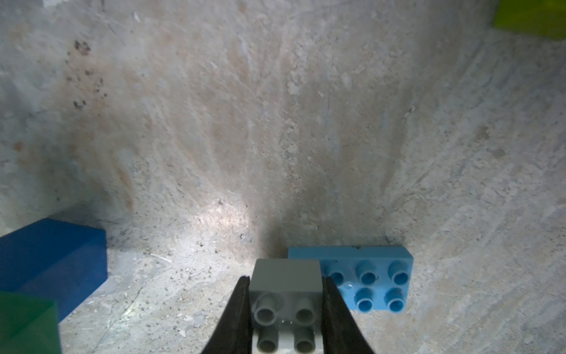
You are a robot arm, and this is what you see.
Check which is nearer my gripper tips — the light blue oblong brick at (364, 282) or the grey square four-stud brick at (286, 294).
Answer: That would be the grey square four-stud brick.
